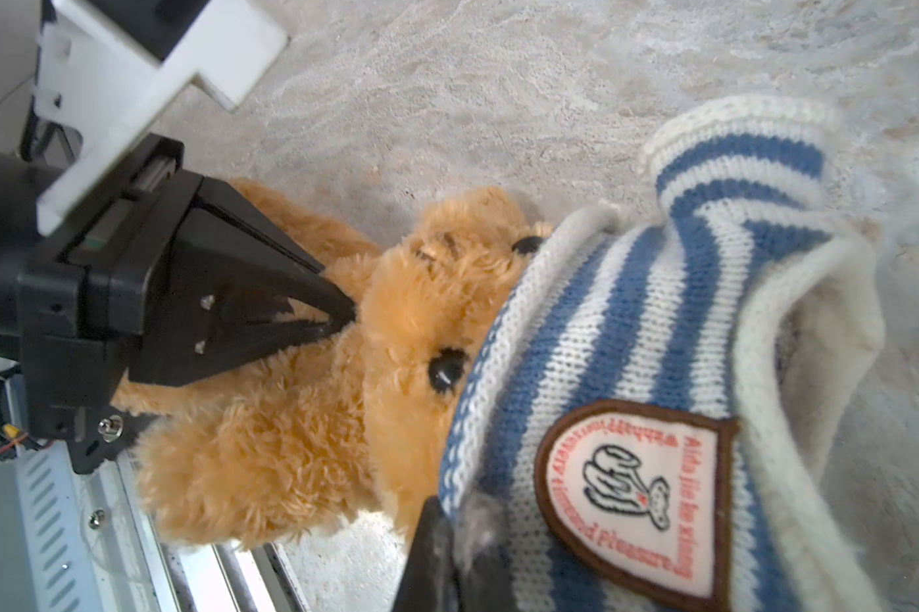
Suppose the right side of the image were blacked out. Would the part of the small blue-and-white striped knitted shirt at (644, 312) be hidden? yes
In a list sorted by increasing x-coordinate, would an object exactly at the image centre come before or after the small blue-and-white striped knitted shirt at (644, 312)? before
